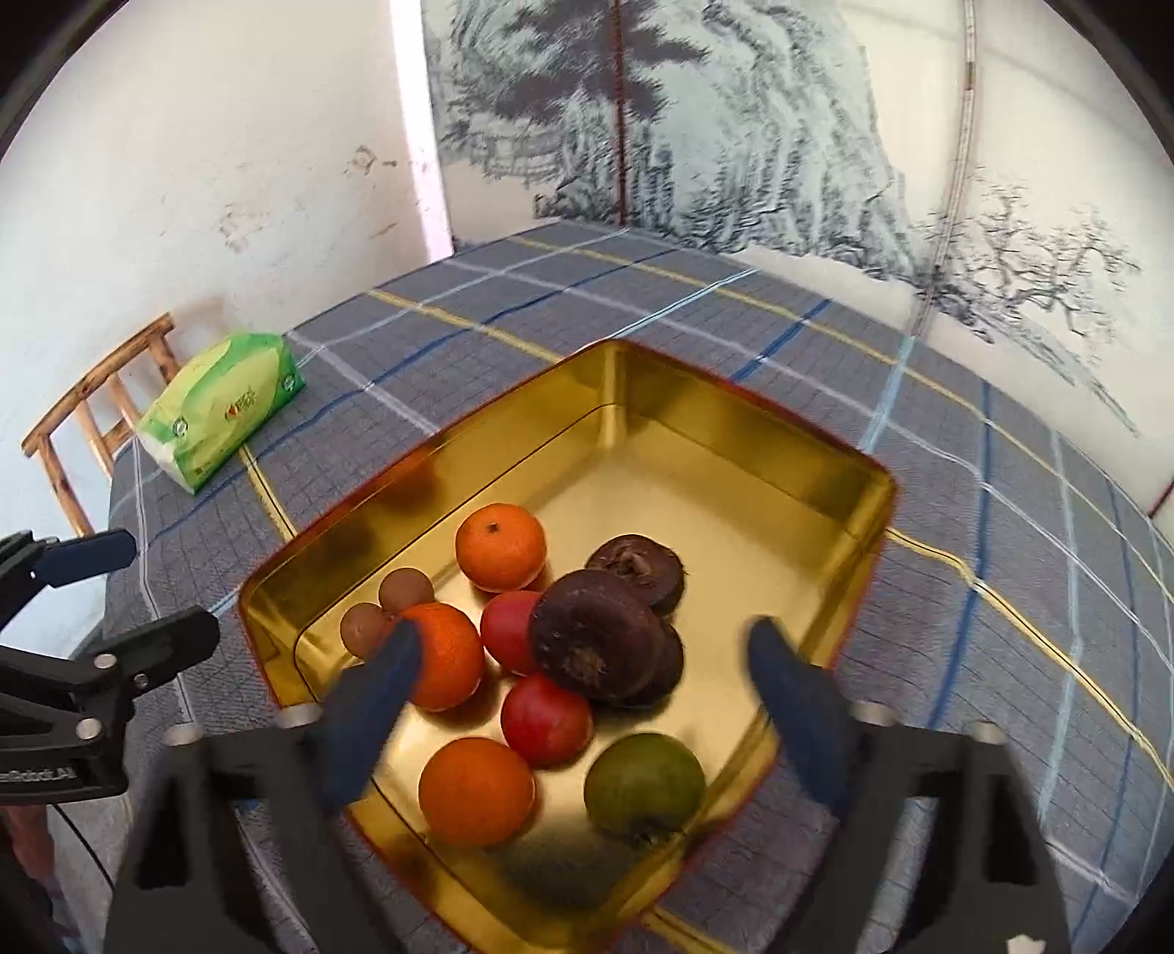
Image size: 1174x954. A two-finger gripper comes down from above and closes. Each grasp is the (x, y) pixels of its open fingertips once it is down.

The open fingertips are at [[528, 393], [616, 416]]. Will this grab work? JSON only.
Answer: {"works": false, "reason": "off_balance"}

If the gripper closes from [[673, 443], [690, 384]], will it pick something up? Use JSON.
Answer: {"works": true}

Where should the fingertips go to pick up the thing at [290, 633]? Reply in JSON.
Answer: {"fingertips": [[815, 602], [858, 621]]}

